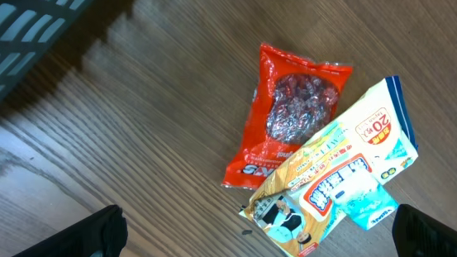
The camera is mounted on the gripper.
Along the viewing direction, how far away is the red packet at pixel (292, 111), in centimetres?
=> 28 cm
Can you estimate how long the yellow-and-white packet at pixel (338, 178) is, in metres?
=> 0.20 m
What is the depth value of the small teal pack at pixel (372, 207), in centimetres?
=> 30 cm
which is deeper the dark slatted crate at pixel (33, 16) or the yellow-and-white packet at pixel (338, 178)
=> The yellow-and-white packet
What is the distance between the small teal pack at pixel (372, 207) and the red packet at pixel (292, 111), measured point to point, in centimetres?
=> 14 cm
